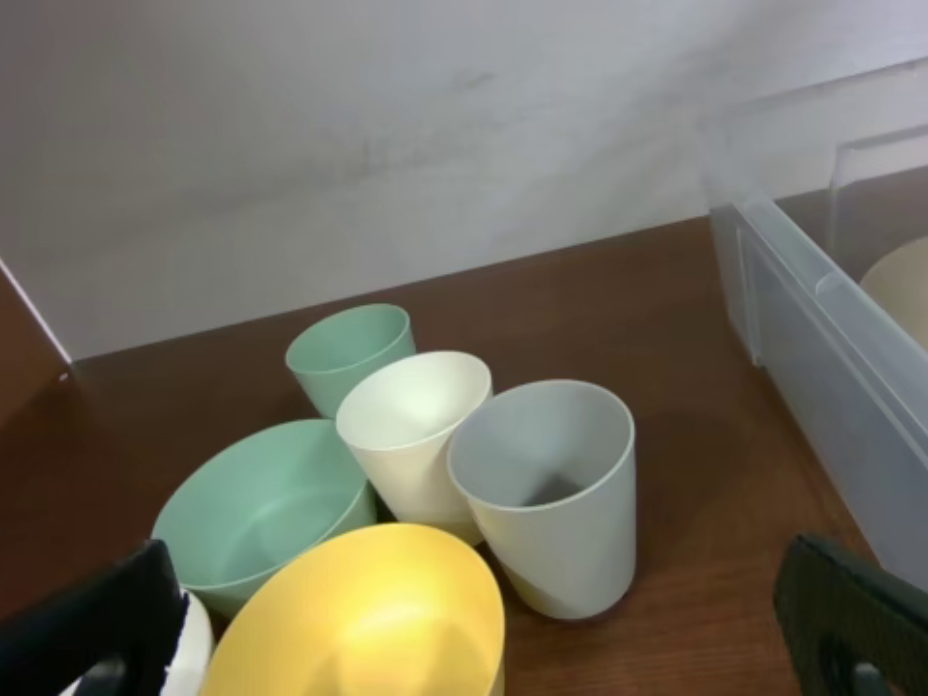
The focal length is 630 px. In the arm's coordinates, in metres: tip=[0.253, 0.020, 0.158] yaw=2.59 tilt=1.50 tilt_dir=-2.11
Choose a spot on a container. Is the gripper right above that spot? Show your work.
Container: at (919, 147)
Spot straight below the gripper: below the picture
Offset right in the picture ≈ 0.270 m
Offset up in the picture ≈ 0.348 m
Picture right, in the arm's axes = (cos(yaw), sin(yaw)) = (cos(2.59), sin(2.59)) = (-0.852, 0.524)
Picture up, in the arm's axes = (-sin(yaw), cos(yaw)) = (-0.524, -0.852)
Move = offset right × picture right + offset up × picture up = 0.270 × (-0.852, 0.524) + 0.348 × (-0.524, -0.852) = (-0.412, -0.155) m
New position = tip + move = (0.253, 0.020) + (-0.412, -0.155) = (-0.159, -0.135) m
Length of the move = √((-0.412)² + (-0.155)²) = 0.440 m
Lined up (within 0.02 m)? 0.440 ≥ 0.02, so no
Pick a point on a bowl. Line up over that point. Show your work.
Bowl: at (374, 621)
Spot straight below the gripper: below the picture
Offset right in the picture ≈ -0.093 m
Offset up in the picture ≈ 0.123 m
Picture right, in the arm's axes = (cos(yaw), sin(yaw)) = (cos(2.59), sin(2.59)) = (-0.852, 0.524)
Picture up, in the arm's axes = (-sin(yaw), cos(yaw)) = (-0.524, -0.852)
Move = offset right × picture right + offset up × picture up = -0.093 × (-0.852, 0.524) + 0.123 × (-0.524, -0.852) = (0.015, -0.154) m
New position = tip + move = (0.253, 0.020) + (0.015, -0.154) = (0.268, -0.134) m
Length of the move = √(0.015² + (-0.154)²) = 0.155 m
Already lined up (within 0.02 m)? 0.155 ≥ 0.02, so no
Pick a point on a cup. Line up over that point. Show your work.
Cup: at (542, 451)
Spot straight below the gripper: below the picture
Offset right in the picture ≈ -0.001 m
Offset up in the picture ≈ 0.165 m
Picture right, in the arm's axes = (cos(yaw), sin(yaw)) = (cos(2.59), sin(2.59)) = (-0.852, 0.524)
Picture up, in the arm's axes = (-sin(yaw), cos(yaw)) = (-0.524, -0.852)
Move = offset right × picture right + offset up × picture up = -0.001 × (-0.852, 0.524) + 0.165 × (-0.524, -0.852) = (-0.086, -0.141) m
New position = tip + move = (0.253, 0.020) + (-0.086, -0.141) = (0.167, -0.121) m
Length of the move = √((-0.086)² + (-0.141)²) = 0.165 m
Already lined up (within 0.02 m)? 0.165 ≥ 0.02, so no
